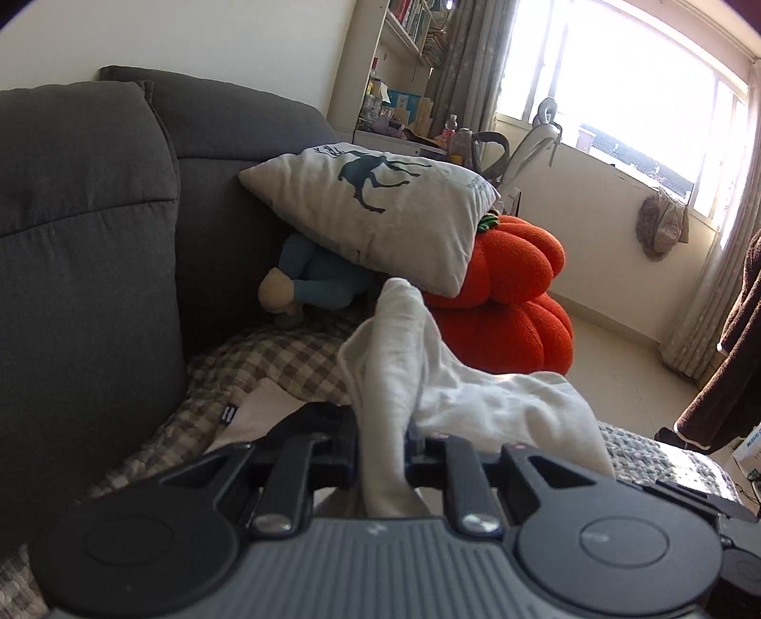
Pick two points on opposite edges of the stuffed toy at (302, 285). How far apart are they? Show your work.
Physical span ≈ 12.1 cm
Opposite edges: (273, 268), (341, 308)
Span in pixels = √((341 - 273)² + (308 - 268)²) = 79 px
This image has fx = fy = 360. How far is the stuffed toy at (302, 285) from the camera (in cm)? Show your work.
Depth = focal length · physical span / span in pixels = 360 · 12.1 / 79 = 55.1 cm
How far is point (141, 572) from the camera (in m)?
0.040
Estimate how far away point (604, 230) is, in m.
1.926
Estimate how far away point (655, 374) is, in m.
1.786
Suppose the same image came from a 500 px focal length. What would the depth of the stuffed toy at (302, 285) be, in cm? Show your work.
Depth = focal length · physical span / span in pixels = 500 · 12.1 / 79 = 76.6 cm
